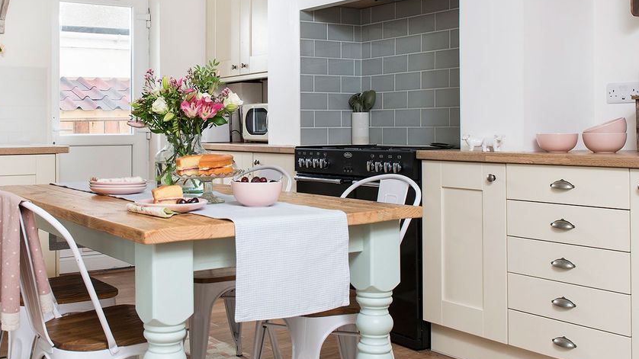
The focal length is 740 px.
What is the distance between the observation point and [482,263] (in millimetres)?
3225

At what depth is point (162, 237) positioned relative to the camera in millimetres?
1735

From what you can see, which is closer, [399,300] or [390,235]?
[390,235]

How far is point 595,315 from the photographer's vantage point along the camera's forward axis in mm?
2790

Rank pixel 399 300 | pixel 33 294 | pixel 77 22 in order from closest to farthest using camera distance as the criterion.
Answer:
1. pixel 33 294
2. pixel 399 300
3. pixel 77 22

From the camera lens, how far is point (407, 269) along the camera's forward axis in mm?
3501

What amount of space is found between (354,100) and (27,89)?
234 cm

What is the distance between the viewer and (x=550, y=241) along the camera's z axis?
2940mm

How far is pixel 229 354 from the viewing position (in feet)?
11.3

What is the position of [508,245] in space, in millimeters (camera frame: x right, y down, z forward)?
(776, 271, 3106)

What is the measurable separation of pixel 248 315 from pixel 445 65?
2.52 m

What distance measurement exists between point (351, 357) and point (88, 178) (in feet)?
11.1

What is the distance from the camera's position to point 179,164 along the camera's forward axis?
7.49 ft

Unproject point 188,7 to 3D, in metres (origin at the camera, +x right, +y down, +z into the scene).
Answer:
(-1.04, -1.37, 5.82)

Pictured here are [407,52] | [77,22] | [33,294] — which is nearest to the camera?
[33,294]

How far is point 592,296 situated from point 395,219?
1.03 meters

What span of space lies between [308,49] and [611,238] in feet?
7.64

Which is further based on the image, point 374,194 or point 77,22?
point 77,22

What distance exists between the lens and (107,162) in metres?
5.55

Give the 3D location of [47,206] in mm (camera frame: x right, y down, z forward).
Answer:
(-867, 88, 2343)

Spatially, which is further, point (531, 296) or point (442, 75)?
point (442, 75)

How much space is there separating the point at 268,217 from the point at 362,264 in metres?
0.39

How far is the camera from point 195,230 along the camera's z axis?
1.79 metres
